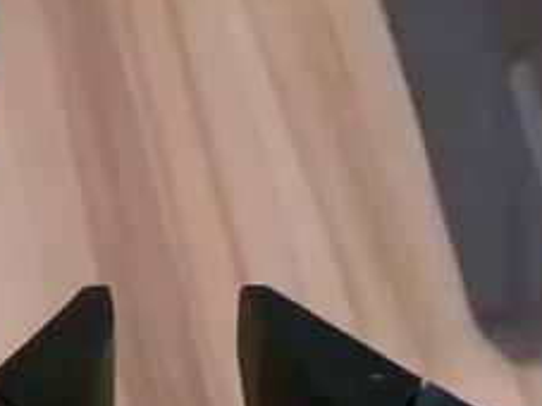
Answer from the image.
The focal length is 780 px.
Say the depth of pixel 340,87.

about 320 millimetres

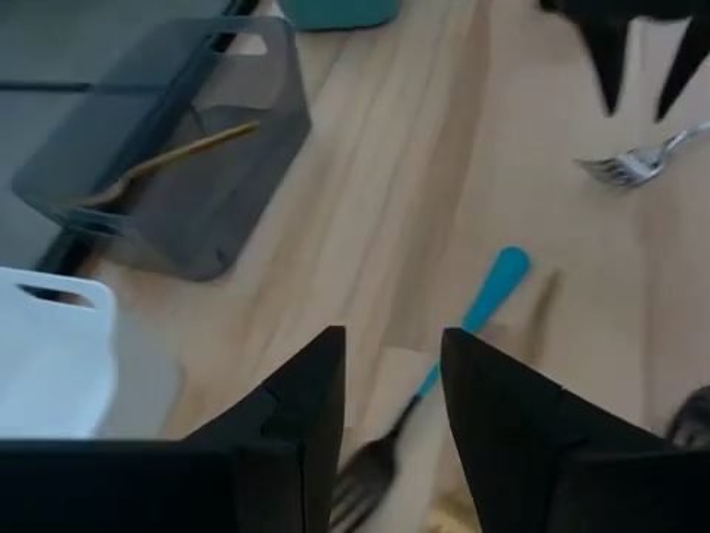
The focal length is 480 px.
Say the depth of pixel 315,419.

about 66 millimetres

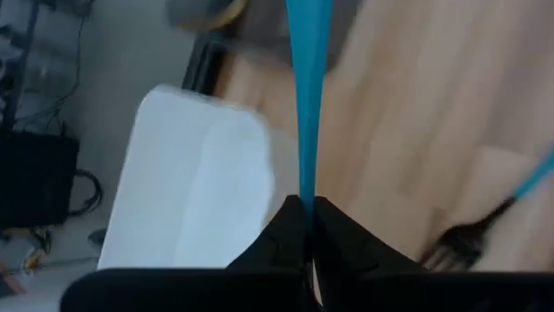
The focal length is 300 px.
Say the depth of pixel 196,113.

about 267 millimetres

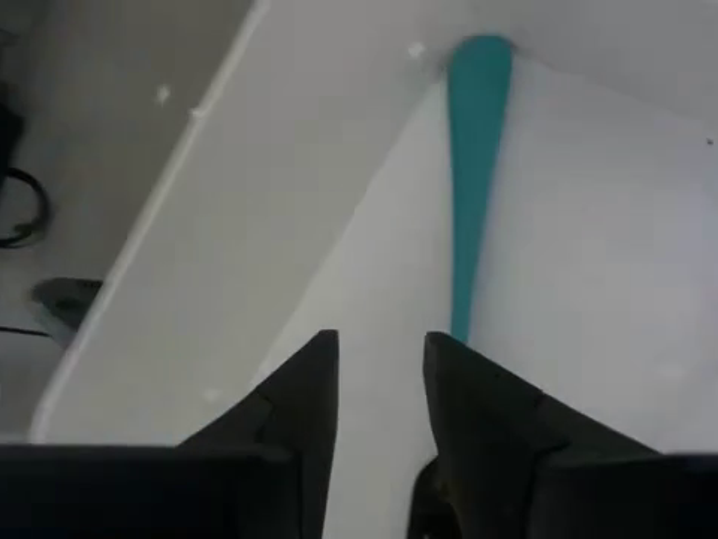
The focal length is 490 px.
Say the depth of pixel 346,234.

about 186 millimetres

